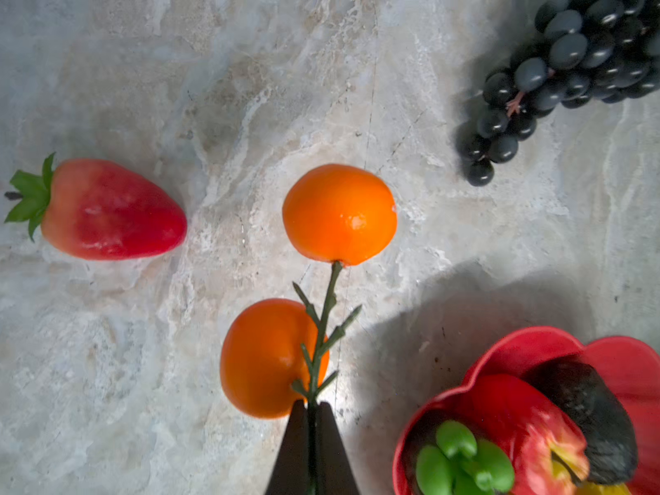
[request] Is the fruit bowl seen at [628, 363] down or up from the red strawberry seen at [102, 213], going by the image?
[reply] down
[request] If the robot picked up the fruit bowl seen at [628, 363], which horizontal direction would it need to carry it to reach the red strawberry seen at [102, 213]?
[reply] left
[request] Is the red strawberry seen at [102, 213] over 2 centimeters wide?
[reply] yes
